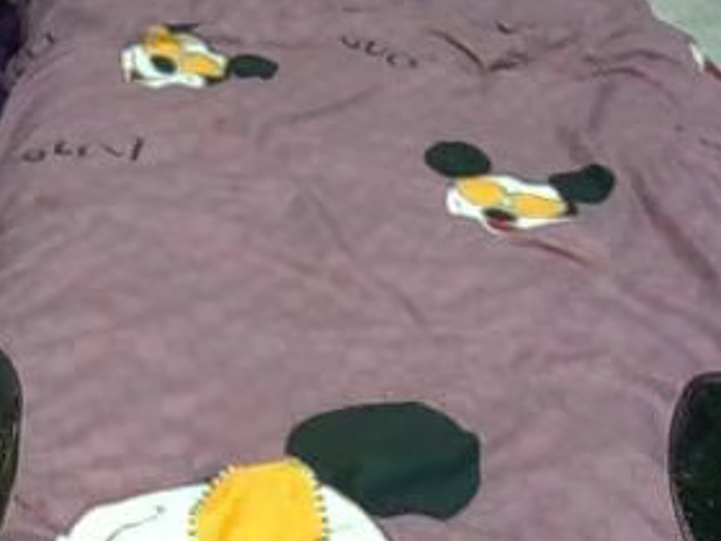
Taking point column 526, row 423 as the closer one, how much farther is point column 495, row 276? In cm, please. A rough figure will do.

12

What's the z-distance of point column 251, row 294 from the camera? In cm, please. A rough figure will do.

67

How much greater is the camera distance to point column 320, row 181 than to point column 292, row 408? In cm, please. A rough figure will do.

21

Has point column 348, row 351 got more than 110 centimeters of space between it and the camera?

No.

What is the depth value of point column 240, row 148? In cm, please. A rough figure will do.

82

